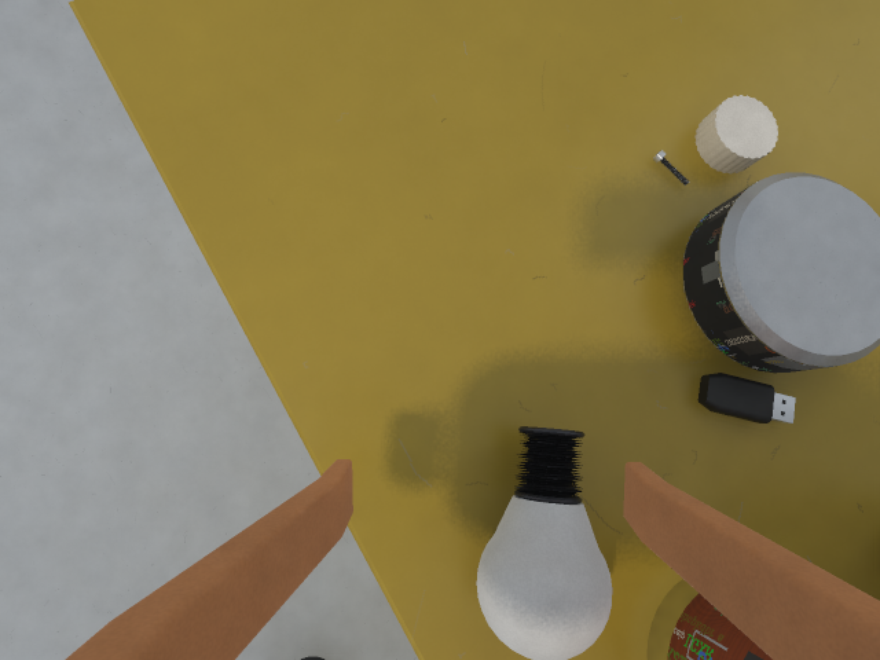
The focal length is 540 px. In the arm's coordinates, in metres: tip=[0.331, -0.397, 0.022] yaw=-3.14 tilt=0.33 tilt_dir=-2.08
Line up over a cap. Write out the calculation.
Cap: at (736, 135)
Going straight down, the gripper lands at: (454, 472)
Error right in the picture ≈ 0.130 m
Error up in the picture ≈ 0.154 m
Picture right, in the arm's axes = (cos(yaw), sin(yaw)) = (cos(-3.14), sin(-3.14)) = (-1.000, -0.002)
Picture up, in the arm's axes = (-sin(yaw), cos(yaw)) = (0.002, -1.000)
Move = error right × picture right + error up × picture up = 0.130 × (-1.000, -0.002) + 0.154 × (0.002, -1.000) = (-0.130, -0.154) m
Target = tip + move = (0.331, -0.397) + (-0.130, -0.154) = (0.201, -0.551) m
Length of the move = √((-0.130)² + (-0.154)²) = 0.202 m
Lined up already (within 0.02 m)? 0.202 ≥ 0.02, so no
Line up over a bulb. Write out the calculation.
Bulb: at (546, 558)
Going straight down, the gripper lands at: (454, 472)
Error right in the picture ≈ 0.024 m
Error up in the picture ≈ -0.024 m
Picture right, in the arm's axes = (cos(yaw), sin(yaw)) = (cos(-3.14), sin(-3.14)) = (-1.000, -0.002)
Picture up, in the arm's axes = (-sin(yaw), cos(yaw)) = (0.002, -1.000)
Move = error right × picture right + error up × picture up = 0.024 × (-1.000, -0.002) + (-0.024) × (0.002, -1.000) = (-0.024, 0.024) m
Target = tip + move = (0.331, -0.397) + (-0.024, 0.024) = (0.307, -0.373) m
Length of the move = √((-0.024)² + 0.024²) = 0.034 m
Lined up already (within 0.02 m)? 0.034 ≥ 0.02, so no
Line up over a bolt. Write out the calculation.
Bolt: at (670, 167)
Going straight down, the gripper lands at: (454, 472)
Error right in the picture ≈ 0.103 m
Error up in the picture ≈ 0.142 m
Picture right, in the arm's axes = (cos(yaw), sin(yaw)) = (cos(-3.14), sin(-3.14)) = (-1.000, -0.002)
Picture up, in the arm's axes = (-sin(yaw), cos(yaw)) = (0.002, -1.000)
Move = error right × picture right + error up × picture up = 0.103 × (-1.000, -0.002) + 0.142 × (0.002, -1.000) = (-0.103, -0.142) m
Target = tip + move = (0.331, -0.397) + (-0.103, -0.142) = (0.228, -0.539) m
Length of the move = √((-0.103)² + (-0.142)²) = 0.175 m
Lined up already (within 0.02 m)? 0.175 ≥ 0.02, so no
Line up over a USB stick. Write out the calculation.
USB stick: at (744, 399)
Going straight down, the gripper lands at: (454, 472)
Error right in the picture ≈ 0.128 m
Error up in the picture ≈ 0.032 m
Picture right, in the arm's axes = (cos(yaw), sin(yaw)) = (cos(-3.14), sin(-3.14)) = (-1.000, -0.002)
Picture up, in the arm's axes = (-sin(yaw), cos(yaw)) = (0.002, -1.000)
Move = error right × picture right + error up × picture up = 0.128 × (-1.000, -0.002) + 0.032 × (0.002, -1.000) = (-0.128, -0.032) m
Target = tip + move = (0.331, -0.397) + (-0.128, -0.032) = (0.203, -0.429) m
Length of the move = √((-0.128)² + (-0.032)²) = 0.132 m
Lined up already (within 0.02 m)? 0.132 ≥ 0.02, so no
